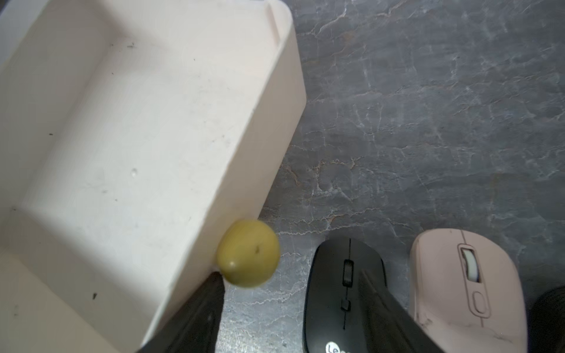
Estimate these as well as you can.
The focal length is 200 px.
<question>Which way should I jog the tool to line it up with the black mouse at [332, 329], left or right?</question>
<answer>Going by the photo, right.</answer>
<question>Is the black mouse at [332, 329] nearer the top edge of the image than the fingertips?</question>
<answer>No.</answer>
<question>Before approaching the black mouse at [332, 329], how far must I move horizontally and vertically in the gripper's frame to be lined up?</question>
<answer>Shift 1.2 inches to the right and 2.4 inches down.</answer>
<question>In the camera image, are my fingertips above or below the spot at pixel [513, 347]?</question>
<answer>In the camera image, the fingertips are above the spot at pixel [513, 347].</answer>
